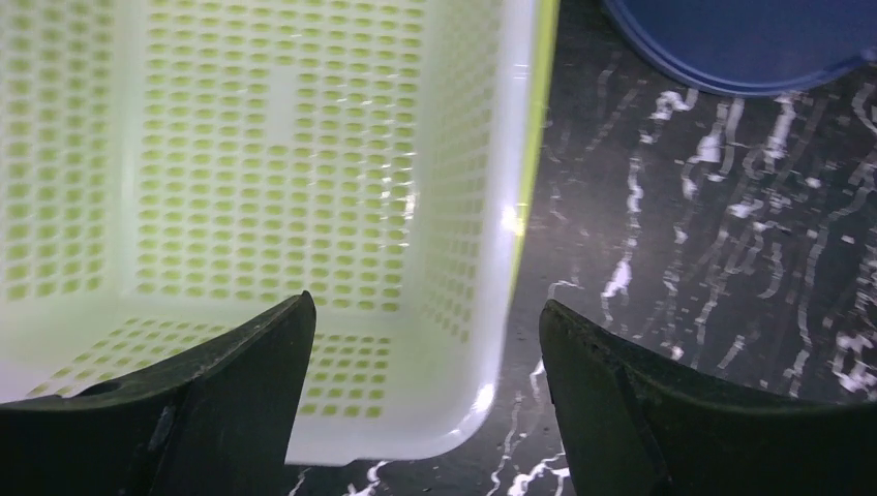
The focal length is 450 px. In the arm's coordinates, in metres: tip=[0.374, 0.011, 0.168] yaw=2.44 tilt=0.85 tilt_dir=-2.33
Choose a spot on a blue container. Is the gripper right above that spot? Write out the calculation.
Blue container: pixel (744, 47)
Where the gripper would land: (415, 277)
Error right in the picture ~ 0.198 m
Error up in the picture ~ 0.140 m
Picture right, in the arm's axes = (cos(yaw), sin(yaw)) = (cos(2.44), sin(2.44)) = (-0.764, 0.645)
Picture up, in the arm's axes = (-sin(yaw), cos(yaw)) = (-0.645, -0.764)
Move = error right * picture right + error up * picture up = 0.198 * (-0.764, 0.645) + 0.140 * (-0.645, -0.764) = (-0.242, 0.021) m
Goal = tip + move = (0.374, 0.011) + (-0.242, 0.021) = (0.132, 0.032) m
Distance to move = sqrt((-0.242)**2 + 0.021**2) = 0.243 m
Lined up (within 0.02 m)? 0.243 >= 0.02, so no
